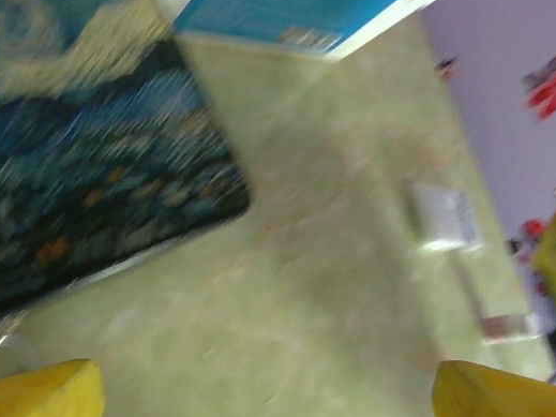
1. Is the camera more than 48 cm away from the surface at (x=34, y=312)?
no
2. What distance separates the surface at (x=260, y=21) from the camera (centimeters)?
33.2
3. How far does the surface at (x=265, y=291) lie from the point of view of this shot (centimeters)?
30.1
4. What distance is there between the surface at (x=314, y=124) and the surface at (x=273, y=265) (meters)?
0.158
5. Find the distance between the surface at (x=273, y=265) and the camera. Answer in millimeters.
314
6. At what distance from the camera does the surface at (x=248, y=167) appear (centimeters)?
33.1
